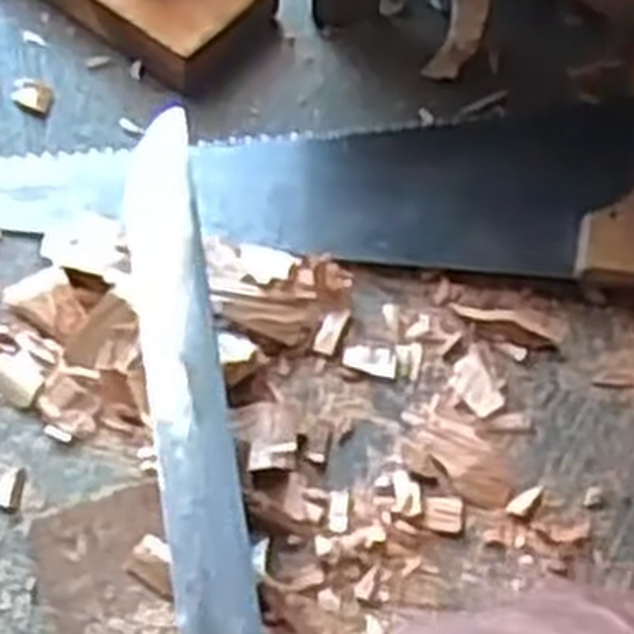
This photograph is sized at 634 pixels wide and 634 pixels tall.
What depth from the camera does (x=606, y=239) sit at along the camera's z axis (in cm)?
61.0

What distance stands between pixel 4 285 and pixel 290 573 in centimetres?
19.7

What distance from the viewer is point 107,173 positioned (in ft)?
2.052

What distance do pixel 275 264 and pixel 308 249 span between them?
0.019 metres

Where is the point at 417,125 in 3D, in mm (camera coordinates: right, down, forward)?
(51, -99, 657)

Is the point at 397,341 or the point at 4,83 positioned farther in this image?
the point at 4,83

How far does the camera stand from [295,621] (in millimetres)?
532

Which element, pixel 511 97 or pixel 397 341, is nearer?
pixel 397 341

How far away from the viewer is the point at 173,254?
53.2 centimetres

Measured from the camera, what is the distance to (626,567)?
0.555m

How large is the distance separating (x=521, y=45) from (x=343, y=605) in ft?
1.057

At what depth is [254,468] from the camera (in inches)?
21.81

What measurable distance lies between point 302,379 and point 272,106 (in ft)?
0.542

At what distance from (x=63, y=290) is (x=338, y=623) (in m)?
0.200

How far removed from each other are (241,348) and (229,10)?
7.59 inches

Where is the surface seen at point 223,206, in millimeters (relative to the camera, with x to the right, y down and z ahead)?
(-47, -55, 622)

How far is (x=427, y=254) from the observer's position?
24.31 inches

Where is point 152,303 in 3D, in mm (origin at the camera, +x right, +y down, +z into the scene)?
(-70, -6, 533)

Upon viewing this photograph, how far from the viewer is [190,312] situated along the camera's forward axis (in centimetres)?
51.4

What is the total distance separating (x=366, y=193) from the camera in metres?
0.630
